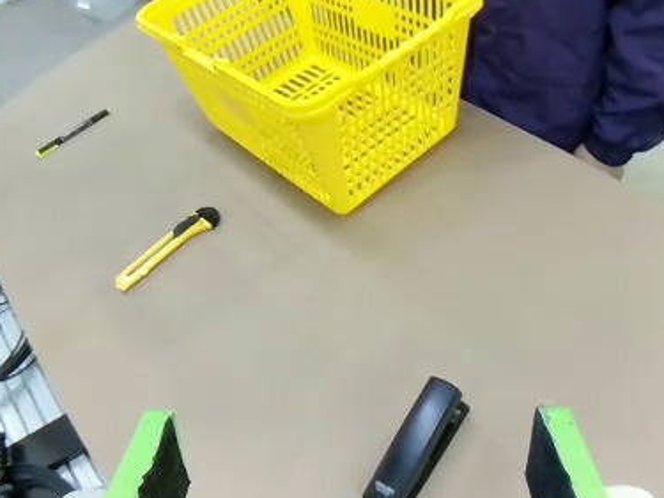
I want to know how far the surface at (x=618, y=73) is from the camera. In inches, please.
I'd say 27.0 in.

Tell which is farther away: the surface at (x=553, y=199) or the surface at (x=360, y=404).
Looks like the surface at (x=553, y=199).

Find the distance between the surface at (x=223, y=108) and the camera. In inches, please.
Approximately 28.4 in.

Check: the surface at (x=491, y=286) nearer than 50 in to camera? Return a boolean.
true

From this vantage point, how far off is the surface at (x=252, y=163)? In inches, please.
The camera is 31.3 in from the surface at (x=252, y=163).

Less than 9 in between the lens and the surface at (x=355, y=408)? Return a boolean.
false

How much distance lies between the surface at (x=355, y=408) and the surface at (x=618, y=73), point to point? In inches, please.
The distance is about 19.2 in.

